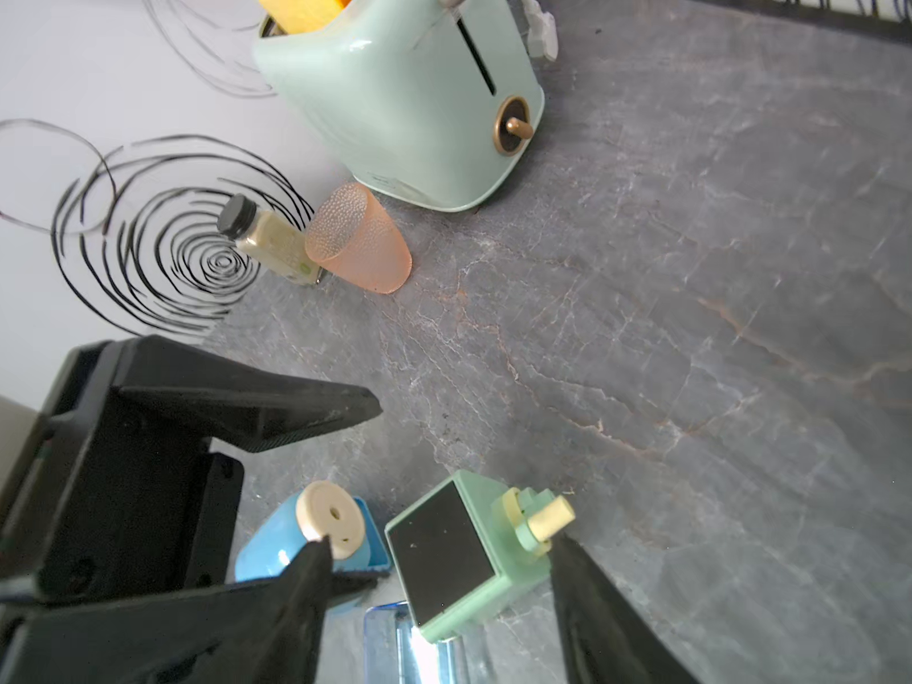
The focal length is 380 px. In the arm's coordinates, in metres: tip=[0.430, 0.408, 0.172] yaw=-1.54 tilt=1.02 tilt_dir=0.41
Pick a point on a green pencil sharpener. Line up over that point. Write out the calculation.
Green pencil sharpener: pixel (439, 560)
Going straight down, the gripper lands at: (587, 550)
Offset right in the picture ~ -0.049 m
Offset up in the picture ~ -0.003 m
Picture right, in the arm's axes = (cos(yaw), sin(yaw)) = (cos(-1.54), sin(-1.54)) = (0.031, -1.000)
Picture up, in the arm's axes = (-sin(yaw), cos(yaw)) = (1.000, 0.031)
Move = offset right * picture right + offset up * picture up = -0.049 * (0.031, -1.000) + (-0.003) * (1.000, 0.031) = (-0.005, 0.049) m
Goal = tip + move = (0.430, 0.408) + (-0.005, 0.049) = (0.425, 0.457) m
Distance to move = sqrt((-0.005)**2 + 0.049**2) = 0.049 m
Lined up to begin with (within 0.02 m)? 0.049 >= 0.02, so no
